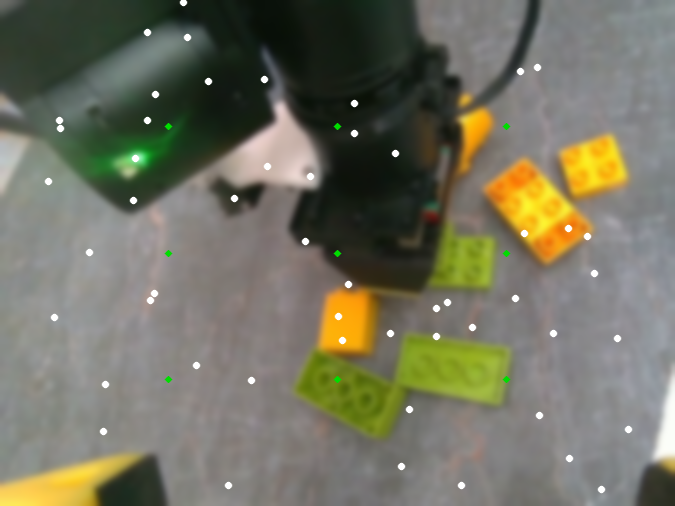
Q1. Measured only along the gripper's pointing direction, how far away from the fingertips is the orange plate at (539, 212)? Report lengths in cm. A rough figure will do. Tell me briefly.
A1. Roughly 21 cm ahead of the tips.

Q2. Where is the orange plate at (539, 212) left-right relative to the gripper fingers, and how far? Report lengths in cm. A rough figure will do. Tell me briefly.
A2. That's 8 cm right.

